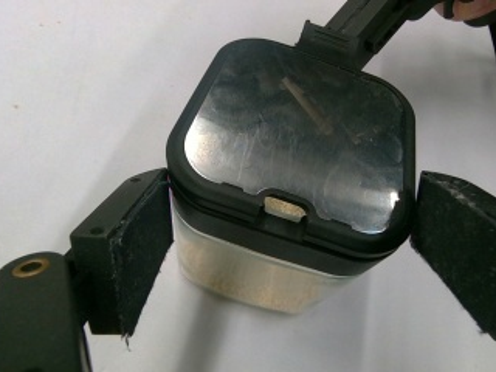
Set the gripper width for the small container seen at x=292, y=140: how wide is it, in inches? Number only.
2.5
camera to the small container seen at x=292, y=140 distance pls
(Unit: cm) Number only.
8.9
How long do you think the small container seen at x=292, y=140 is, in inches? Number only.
4.0
